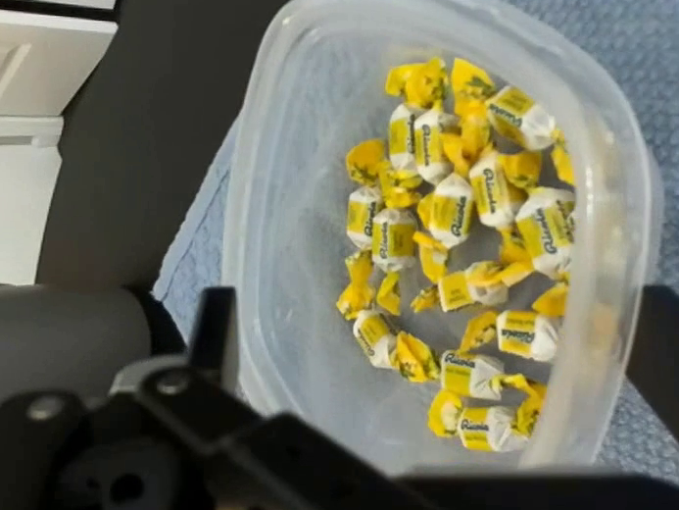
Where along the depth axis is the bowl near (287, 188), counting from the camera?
11.3 inches

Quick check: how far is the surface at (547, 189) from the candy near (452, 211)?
1.3 inches

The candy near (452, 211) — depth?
9.3 inches

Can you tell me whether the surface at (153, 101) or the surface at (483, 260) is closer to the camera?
the surface at (483, 260)

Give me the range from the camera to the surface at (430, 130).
9.4 inches

